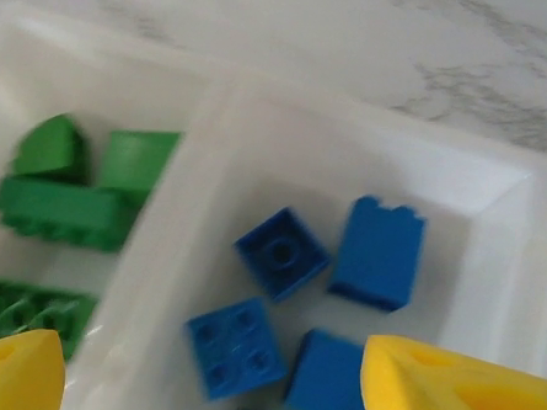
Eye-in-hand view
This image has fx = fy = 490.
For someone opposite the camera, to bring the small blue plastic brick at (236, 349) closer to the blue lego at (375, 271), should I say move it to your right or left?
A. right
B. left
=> B
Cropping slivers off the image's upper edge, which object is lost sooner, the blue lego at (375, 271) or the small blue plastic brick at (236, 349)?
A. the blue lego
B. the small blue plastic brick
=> A
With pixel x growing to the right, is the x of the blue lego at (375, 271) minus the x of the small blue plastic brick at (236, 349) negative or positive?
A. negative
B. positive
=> B
